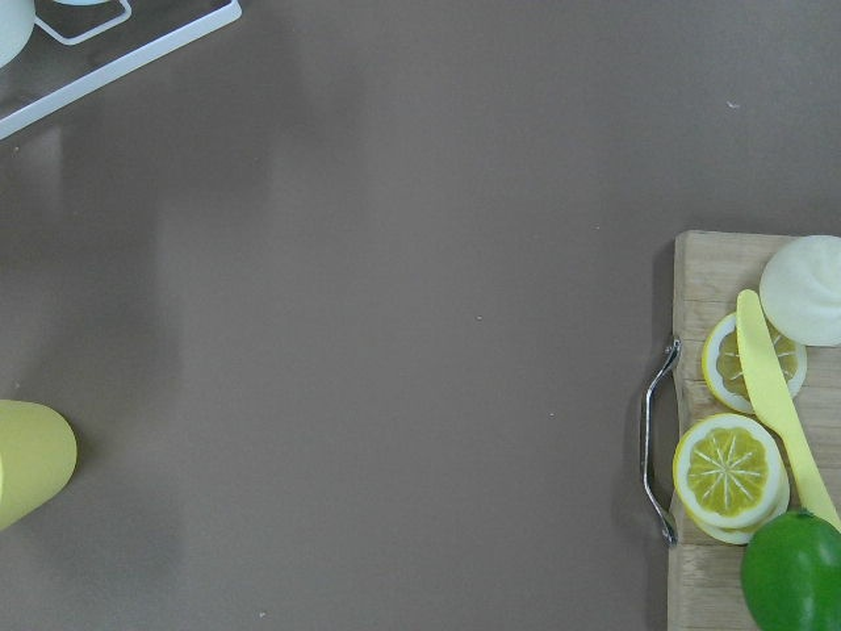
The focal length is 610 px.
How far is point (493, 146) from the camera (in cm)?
36.3
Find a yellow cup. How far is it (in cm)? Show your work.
Pixel: (36, 439)
Opposite edges: (38, 404), (38, 506)
Apparent size = 506 − 404 = 102 px
Physical size ≈ 5.4 cm
Distance = focal length × physical size ÷ apparent size = 610 × 5.4 ÷ 102 = 32.3 cm
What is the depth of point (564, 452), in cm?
35.2
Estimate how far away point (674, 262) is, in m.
0.356
